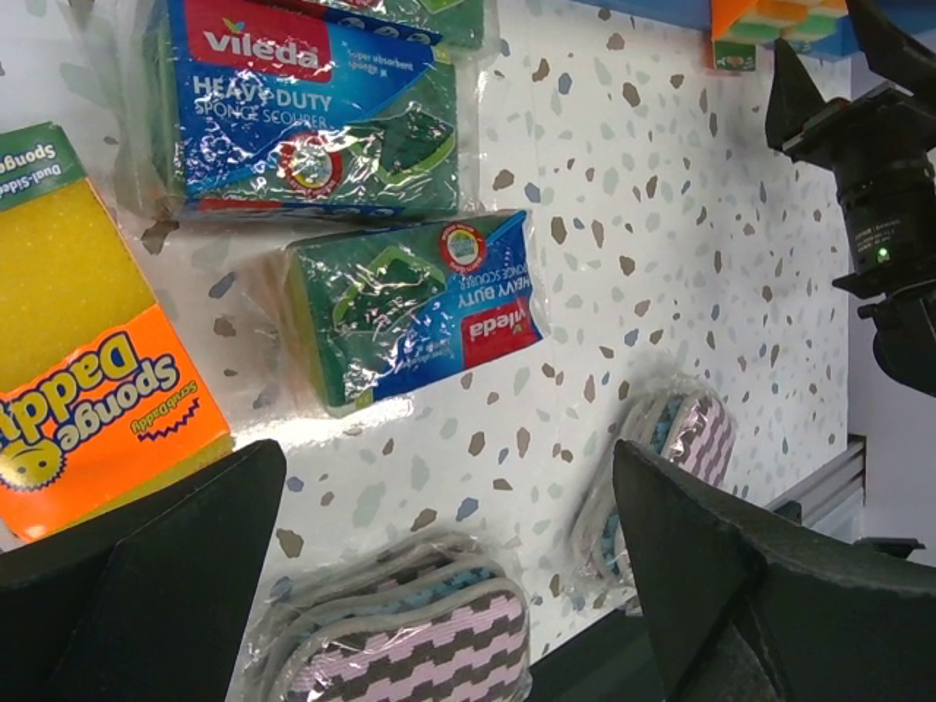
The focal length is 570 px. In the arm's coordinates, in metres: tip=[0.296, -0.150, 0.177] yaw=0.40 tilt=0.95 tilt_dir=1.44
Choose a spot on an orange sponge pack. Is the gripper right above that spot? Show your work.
Orange sponge pack: at (88, 380)
Where the gripper would land: (265, 386)
Gap right in the picture: about -0.074 m
Gap up in the picture: about 0.014 m
Picture right, in the arm's axes = (cos(yaw), sin(yaw)) = (cos(0.40), sin(0.40)) = (0.921, 0.389)
Picture up, in the arm's axes = (-sin(yaw), cos(yaw)) = (-0.389, 0.921)
Move = gap right * picture right + gap up * picture up = -0.074 * (0.921, 0.389) + 0.014 * (-0.389, 0.921) = (-0.074, -0.016) m
Target = tip + move = (0.296, -0.150) + (-0.074, -0.016) = (0.222, -0.166) m
Length of the move = sqrt((-0.074)^2 + (-0.016)^2) = 0.076 m
Lined up (within 0.02 m)? 0.076 >= 0.02, so no
